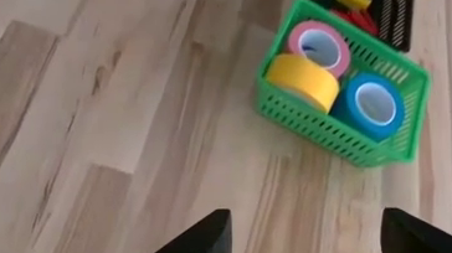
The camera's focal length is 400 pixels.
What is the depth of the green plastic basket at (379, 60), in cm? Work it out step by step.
Real span ≈ 11.4 cm
Edges: (319, 144), (375, 40)
Span in the image = sqrt((375 - 319)^2 + (144 - 40)^2) = 118 px
Depth = focal length * real span / span in the image = 400 * 11.4 / 118 = 38.6 cm
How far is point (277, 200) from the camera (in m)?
0.346
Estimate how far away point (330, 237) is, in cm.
35.1
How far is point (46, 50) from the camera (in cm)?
32.5
